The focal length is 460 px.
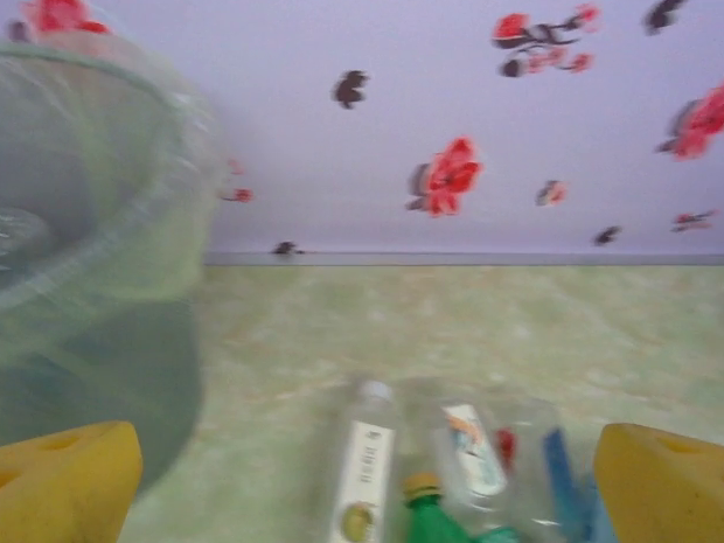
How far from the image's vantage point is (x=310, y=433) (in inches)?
17.55

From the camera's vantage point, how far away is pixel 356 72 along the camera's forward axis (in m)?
0.47

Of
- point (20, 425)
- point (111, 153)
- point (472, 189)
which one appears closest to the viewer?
point (20, 425)

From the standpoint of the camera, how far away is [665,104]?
21.61 inches

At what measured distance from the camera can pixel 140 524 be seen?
37.1 cm

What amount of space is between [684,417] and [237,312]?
1.731ft

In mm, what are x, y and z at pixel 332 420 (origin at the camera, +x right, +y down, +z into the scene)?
(-30, 149, 457)

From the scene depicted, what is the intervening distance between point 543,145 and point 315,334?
1.191 feet

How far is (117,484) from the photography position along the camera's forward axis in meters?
0.09

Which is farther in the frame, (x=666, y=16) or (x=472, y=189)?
(x=472, y=189)

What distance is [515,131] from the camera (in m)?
0.55

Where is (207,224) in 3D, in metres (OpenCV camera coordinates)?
(-0.092, -0.028, 0.271)

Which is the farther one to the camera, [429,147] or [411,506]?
[429,147]

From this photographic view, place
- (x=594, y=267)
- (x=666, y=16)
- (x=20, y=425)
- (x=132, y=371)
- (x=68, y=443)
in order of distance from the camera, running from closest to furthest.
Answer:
(x=68, y=443) → (x=20, y=425) → (x=132, y=371) → (x=666, y=16) → (x=594, y=267)

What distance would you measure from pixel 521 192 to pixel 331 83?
29.8 cm

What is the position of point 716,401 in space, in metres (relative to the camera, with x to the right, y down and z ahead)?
(0.422, 0.154, 0.541)

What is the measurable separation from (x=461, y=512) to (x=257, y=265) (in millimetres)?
372

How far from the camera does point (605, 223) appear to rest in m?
0.68

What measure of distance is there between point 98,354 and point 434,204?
1.503 ft

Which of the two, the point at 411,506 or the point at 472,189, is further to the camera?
the point at 472,189

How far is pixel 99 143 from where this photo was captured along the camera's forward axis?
34.8 cm

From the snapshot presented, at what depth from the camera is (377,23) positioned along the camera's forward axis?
0.44m

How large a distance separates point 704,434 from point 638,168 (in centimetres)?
33.9
